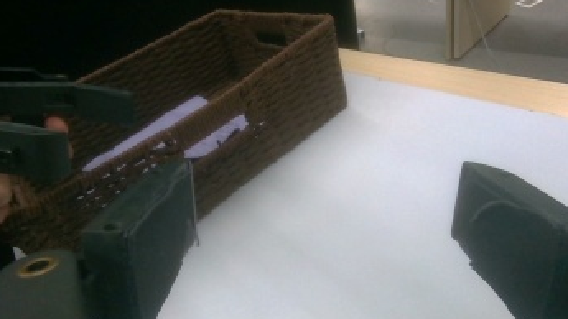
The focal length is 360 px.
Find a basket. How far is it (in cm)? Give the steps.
Pixel: (256, 86)
Opposite edges: (11, 214), (337, 46)
Span in pixels = sqrt((337 - 11)^2 + (214 - 46)^2) = 367 px
True span: about 36.6 cm
Distance = focal length * true span / span in pixels = 360 * 36.6 / 367 = 35.9 cm
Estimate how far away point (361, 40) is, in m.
2.217
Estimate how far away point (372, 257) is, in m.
0.299
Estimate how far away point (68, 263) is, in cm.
6.2
